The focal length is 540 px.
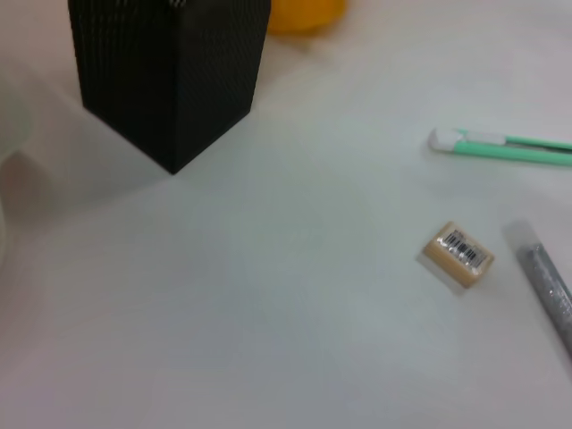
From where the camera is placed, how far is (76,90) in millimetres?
324

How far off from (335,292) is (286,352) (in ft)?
0.140

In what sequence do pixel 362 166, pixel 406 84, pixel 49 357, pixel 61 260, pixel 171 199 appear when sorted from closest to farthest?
pixel 49 357, pixel 61 260, pixel 171 199, pixel 362 166, pixel 406 84

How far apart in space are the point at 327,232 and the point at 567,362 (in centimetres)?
14.3

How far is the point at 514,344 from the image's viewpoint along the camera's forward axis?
290 millimetres

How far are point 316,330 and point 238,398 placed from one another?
2.03 inches

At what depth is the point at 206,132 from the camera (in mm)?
307

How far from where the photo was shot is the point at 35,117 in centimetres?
30.8

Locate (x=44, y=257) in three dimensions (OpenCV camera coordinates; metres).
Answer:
(-0.114, 0.020, 0.266)

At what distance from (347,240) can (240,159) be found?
0.079m

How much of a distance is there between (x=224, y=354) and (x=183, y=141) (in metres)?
0.112

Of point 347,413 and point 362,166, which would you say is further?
point 362,166

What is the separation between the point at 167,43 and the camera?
0.234 metres

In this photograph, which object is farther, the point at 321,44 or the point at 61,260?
the point at 321,44

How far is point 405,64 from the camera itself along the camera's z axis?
1.295ft

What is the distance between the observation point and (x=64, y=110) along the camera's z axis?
315 mm

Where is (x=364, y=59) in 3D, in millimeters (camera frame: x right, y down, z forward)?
(60, -112, 389)

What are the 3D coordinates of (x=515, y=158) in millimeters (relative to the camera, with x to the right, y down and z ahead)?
(154, -38, 359)

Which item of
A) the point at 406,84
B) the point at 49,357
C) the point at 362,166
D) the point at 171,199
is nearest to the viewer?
the point at 49,357

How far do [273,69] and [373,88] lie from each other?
0.230 feet

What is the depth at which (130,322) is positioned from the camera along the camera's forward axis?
257 mm

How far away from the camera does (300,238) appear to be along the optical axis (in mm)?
299

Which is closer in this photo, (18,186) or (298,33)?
(18,186)
